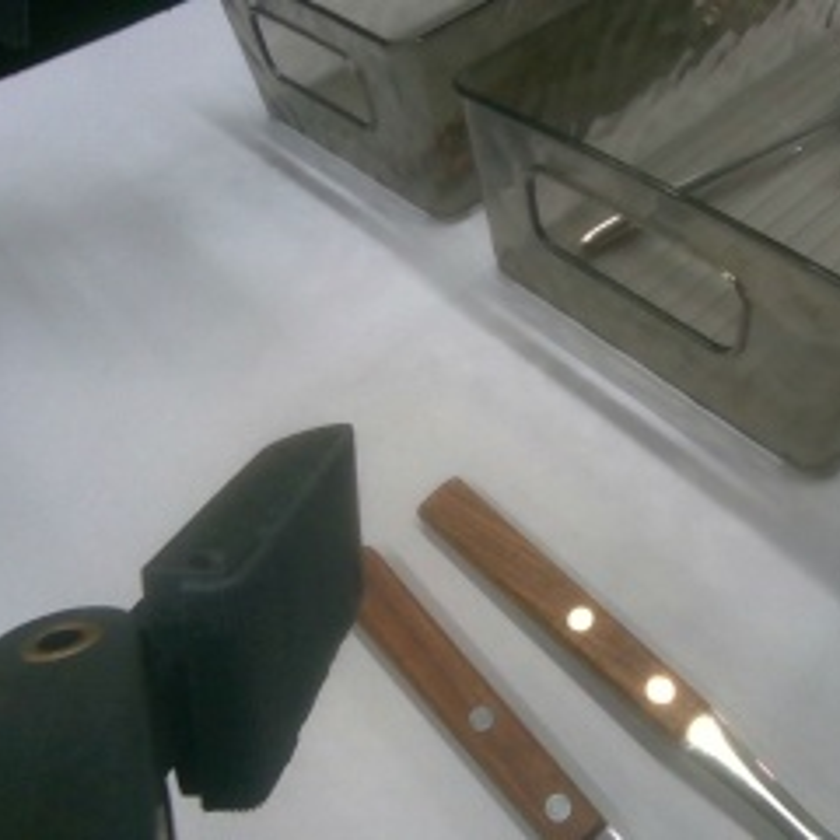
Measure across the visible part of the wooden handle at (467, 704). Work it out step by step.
Actual span ≈ 1.3 cm
Edges: (446, 723), (488, 686)
Span in the image = √((488 - 446)² + (723 - 686)²) = 56 px
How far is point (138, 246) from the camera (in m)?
0.330
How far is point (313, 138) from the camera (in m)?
0.359
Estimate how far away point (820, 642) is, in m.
0.197
